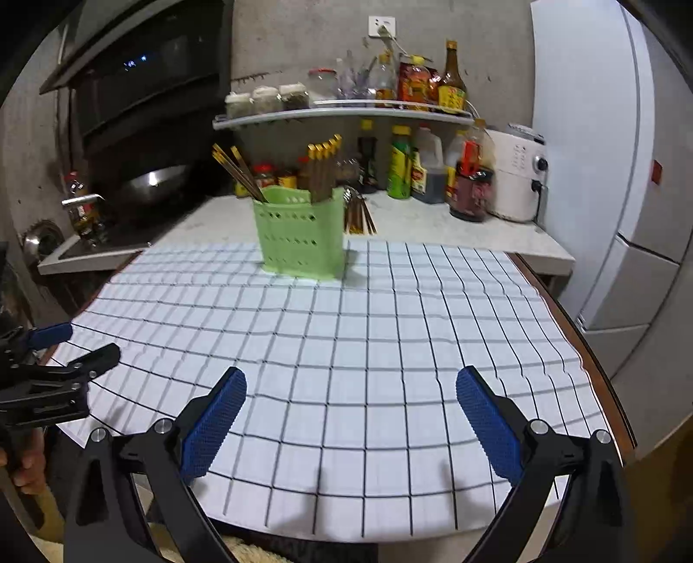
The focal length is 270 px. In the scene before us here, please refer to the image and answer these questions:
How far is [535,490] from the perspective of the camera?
0.040 meters

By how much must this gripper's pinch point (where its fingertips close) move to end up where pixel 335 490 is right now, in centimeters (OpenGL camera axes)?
(-1.4, -13.0, -5.6)

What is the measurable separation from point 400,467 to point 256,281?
13.88 inches

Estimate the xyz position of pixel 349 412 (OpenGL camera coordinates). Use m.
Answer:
(-0.001, -0.116, -0.249)

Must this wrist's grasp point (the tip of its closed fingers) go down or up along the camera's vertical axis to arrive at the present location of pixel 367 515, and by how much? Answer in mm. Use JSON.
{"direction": "down", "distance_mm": 145}

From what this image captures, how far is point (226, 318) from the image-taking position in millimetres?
358

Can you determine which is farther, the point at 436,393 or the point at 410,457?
the point at 436,393

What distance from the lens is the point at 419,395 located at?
262 millimetres

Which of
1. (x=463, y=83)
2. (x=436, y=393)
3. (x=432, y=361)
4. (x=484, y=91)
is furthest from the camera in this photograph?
(x=484, y=91)

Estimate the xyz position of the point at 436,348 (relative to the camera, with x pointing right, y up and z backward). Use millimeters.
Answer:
(106, -65, -315)

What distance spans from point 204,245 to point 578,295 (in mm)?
996

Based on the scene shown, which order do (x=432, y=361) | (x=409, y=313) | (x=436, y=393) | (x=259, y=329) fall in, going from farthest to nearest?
(x=409, y=313) → (x=259, y=329) → (x=432, y=361) → (x=436, y=393)

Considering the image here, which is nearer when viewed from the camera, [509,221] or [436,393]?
[436,393]

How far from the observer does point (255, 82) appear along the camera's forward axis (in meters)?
0.645

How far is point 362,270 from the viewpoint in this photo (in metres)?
0.463

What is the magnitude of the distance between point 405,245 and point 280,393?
1.299ft

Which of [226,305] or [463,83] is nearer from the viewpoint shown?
[226,305]

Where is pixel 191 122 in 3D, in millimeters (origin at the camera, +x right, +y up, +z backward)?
(-578, 633, -689)

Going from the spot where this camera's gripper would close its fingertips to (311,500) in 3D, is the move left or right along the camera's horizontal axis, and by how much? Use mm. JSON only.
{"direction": "left", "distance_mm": 34}

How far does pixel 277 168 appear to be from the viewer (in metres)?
0.837

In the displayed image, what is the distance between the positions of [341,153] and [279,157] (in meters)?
0.216

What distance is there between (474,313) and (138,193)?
93.6 centimetres

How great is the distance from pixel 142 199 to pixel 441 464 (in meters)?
0.954

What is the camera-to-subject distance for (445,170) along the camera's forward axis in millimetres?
727

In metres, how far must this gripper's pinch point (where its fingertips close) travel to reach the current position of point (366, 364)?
0.175

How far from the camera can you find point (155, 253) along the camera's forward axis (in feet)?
1.760

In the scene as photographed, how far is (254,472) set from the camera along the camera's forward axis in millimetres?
192
